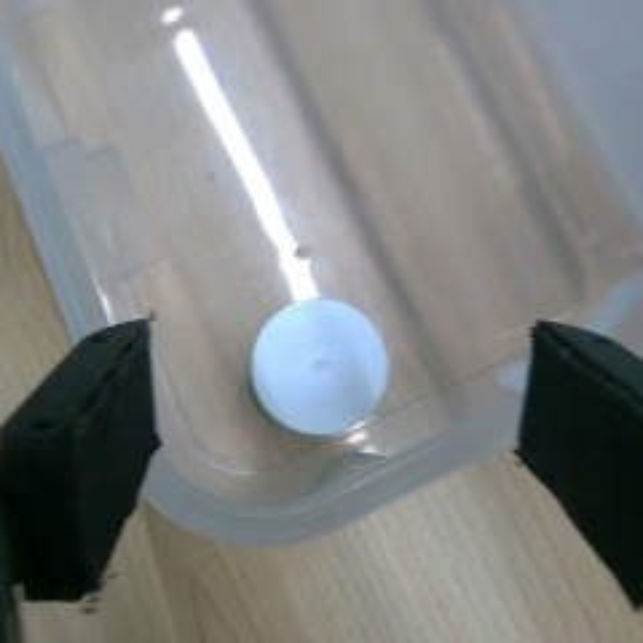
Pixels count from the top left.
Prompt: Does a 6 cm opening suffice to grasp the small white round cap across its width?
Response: yes

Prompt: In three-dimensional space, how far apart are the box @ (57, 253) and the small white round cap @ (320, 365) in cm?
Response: 10.1 cm

